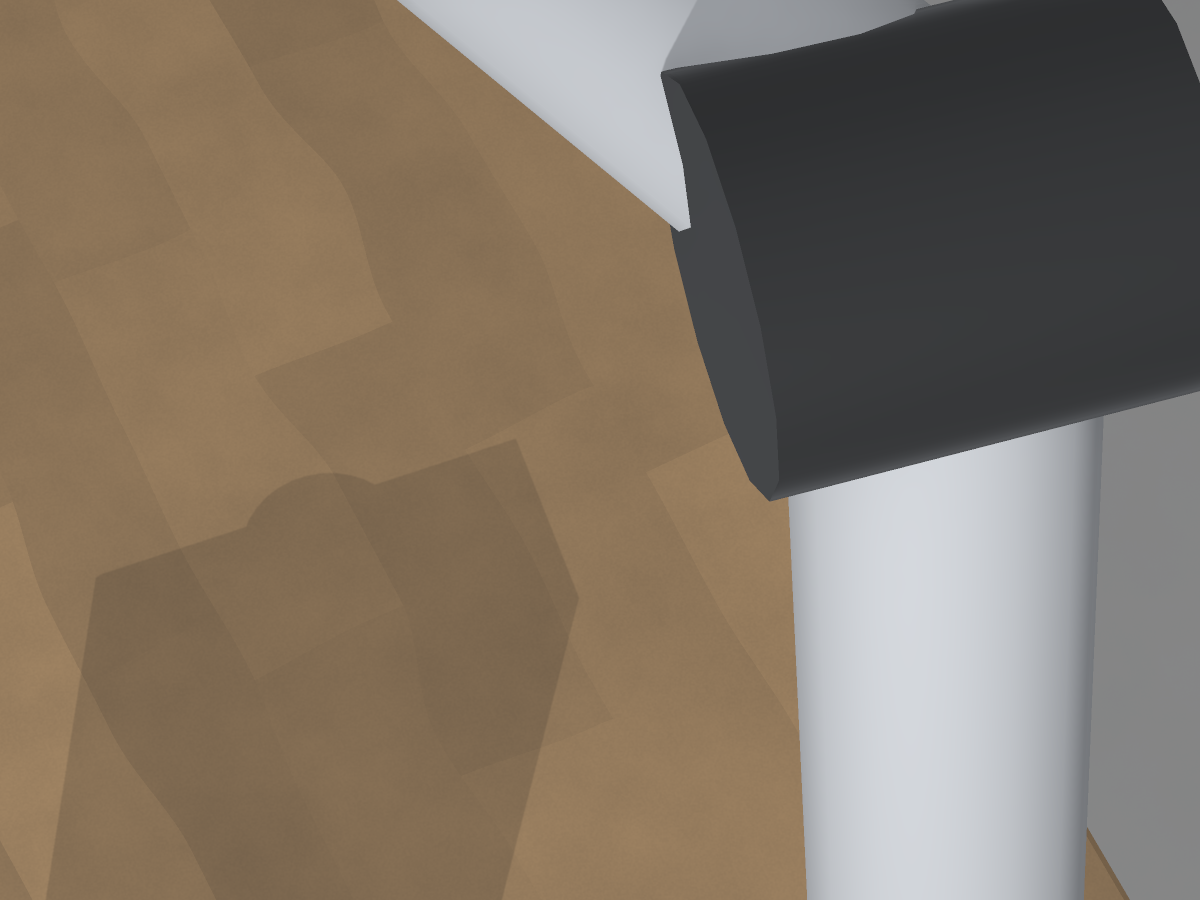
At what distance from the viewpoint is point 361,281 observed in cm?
130.6

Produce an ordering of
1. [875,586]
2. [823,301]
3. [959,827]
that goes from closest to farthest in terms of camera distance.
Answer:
[823,301] → [875,586] → [959,827]

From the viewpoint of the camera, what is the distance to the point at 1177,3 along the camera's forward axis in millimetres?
2436

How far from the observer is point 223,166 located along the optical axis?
1.32 metres

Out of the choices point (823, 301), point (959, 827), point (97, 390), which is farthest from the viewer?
point (97, 390)

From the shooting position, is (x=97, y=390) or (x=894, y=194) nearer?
(x=894, y=194)

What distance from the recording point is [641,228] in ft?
4.31

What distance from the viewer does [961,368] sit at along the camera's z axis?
689mm

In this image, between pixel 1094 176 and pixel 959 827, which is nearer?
pixel 1094 176

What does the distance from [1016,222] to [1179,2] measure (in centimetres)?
178.1

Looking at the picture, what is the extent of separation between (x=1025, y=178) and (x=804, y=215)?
0.111 feet

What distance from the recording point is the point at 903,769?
0.79 metres

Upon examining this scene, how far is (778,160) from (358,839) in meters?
0.57

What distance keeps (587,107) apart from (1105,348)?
0.305 ft

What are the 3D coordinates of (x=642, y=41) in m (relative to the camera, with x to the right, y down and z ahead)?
(0.007, -0.064, 0.715)

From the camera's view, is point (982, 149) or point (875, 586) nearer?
point (982, 149)

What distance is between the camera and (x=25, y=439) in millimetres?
1284

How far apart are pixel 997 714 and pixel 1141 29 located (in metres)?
0.14

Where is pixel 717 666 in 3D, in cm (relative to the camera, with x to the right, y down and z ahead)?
(3.2, 5.9, 125.3)

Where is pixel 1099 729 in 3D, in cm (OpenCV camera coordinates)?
(24.5, 13.7, 225.4)

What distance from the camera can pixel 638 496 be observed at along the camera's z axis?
50.23 inches

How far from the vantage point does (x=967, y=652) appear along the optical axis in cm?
76.2

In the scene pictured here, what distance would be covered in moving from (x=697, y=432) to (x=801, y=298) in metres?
0.60
